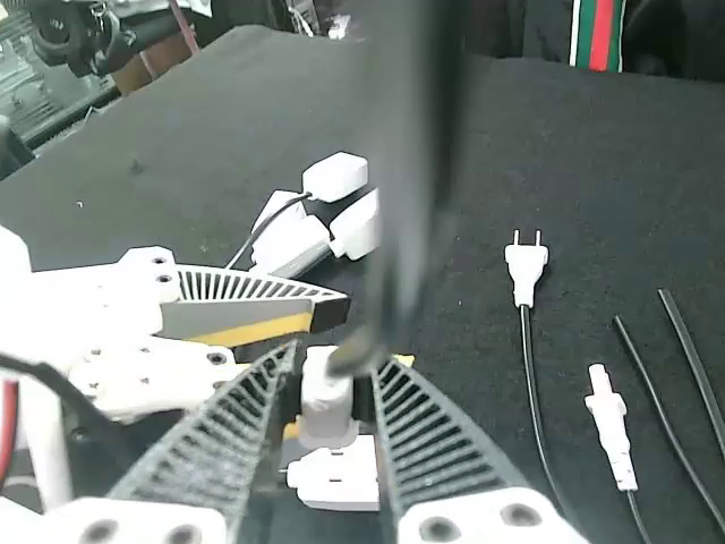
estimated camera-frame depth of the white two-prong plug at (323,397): 4.5in
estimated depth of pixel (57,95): 72.0in
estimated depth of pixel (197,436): 3.6in
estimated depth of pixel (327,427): 4.8in
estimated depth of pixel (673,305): 10.7in
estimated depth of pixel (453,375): 10.9in
